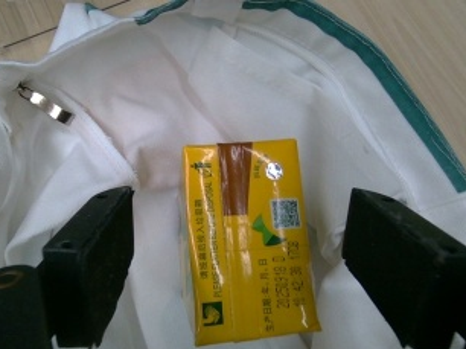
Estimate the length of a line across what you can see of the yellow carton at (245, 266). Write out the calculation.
True size ≈ 6.1 cm
Endpoints: (230, 144), (254, 338)
Size in the image = sqrt((254 - 230)^2 + (338 - 144)^2) = 195 px
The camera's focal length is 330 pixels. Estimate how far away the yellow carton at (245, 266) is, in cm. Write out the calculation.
Depth = focal length * true size / size in the image = 330 * 6.1 / 195 = 10.3 cm
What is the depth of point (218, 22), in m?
0.184
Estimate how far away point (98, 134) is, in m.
0.191
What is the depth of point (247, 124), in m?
0.193
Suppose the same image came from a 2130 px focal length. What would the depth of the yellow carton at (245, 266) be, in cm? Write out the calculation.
Depth = focal length * true size / size in the image = 2130 * 6.1 / 195 = 66.6 cm
